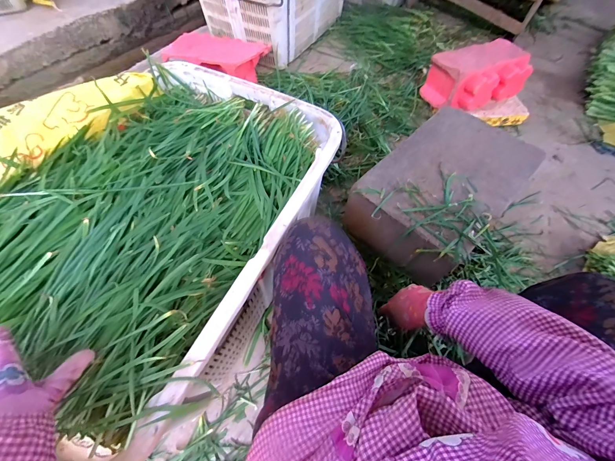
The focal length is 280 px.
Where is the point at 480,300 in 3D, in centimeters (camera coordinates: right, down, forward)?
(26.2, 10.6, 42.3)

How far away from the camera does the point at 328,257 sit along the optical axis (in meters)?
0.399

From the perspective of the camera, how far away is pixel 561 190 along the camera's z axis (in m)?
0.975

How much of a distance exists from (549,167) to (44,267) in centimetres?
139.5

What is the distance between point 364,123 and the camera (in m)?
1.028

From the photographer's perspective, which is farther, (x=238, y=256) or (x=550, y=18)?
(x=550, y=18)

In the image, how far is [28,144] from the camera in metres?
0.530

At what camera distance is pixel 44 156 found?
19.59 inches

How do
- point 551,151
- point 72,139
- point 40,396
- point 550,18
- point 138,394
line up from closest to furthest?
1. point 40,396
2. point 138,394
3. point 72,139
4. point 551,151
5. point 550,18

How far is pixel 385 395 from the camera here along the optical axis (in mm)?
330

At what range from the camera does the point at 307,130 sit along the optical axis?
1.865 ft

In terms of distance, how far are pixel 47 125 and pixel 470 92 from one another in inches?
46.66

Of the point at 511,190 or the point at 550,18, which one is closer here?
the point at 511,190

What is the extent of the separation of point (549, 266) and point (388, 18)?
125.7 cm

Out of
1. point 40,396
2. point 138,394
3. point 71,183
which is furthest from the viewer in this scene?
point 71,183

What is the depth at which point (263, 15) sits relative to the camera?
104.9 centimetres

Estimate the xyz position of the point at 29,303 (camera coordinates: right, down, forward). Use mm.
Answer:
(-369, 97, 372)

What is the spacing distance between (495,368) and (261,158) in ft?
1.643

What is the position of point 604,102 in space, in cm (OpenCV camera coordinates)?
(124.7, -53.7, 117.4)

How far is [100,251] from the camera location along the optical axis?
0.407m

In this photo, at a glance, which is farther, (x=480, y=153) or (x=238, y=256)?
(x=480, y=153)

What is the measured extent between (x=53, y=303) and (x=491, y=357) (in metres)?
0.589

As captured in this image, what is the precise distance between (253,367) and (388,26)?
152.7cm
